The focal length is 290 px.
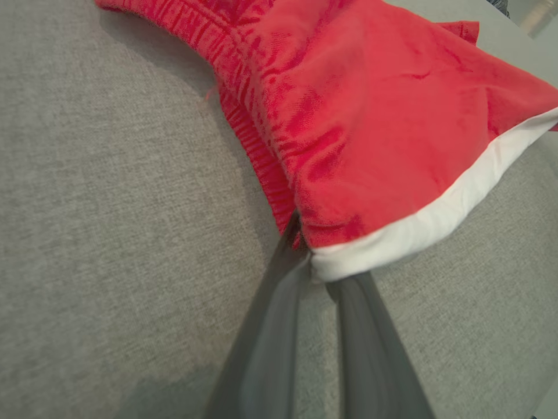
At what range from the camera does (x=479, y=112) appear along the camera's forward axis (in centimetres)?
17.7

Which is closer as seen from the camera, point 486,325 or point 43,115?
point 43,115

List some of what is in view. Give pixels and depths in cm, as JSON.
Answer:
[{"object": "garment", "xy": [387, 145], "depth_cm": 14.5}]

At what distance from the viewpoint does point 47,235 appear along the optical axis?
0.310ft

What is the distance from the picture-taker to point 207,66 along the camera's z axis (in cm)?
14.2

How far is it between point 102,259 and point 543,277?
232 mm

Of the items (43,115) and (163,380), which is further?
(43,115)

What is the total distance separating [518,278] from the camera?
0.493 ft

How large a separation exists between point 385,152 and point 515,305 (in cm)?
11.3

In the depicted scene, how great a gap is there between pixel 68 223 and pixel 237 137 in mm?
70

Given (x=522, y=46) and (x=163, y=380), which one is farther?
(x=522, y=46)

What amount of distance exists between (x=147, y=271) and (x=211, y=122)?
6.8 cm

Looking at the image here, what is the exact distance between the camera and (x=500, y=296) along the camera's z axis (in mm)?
142

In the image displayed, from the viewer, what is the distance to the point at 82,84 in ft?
0.394

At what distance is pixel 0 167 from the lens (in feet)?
0.324

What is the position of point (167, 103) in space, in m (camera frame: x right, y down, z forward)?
(-0.049, -0.047, 0.127)

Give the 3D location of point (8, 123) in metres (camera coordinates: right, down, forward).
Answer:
(-0.098, -0.031, 0.106)

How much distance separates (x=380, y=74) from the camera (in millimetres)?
175
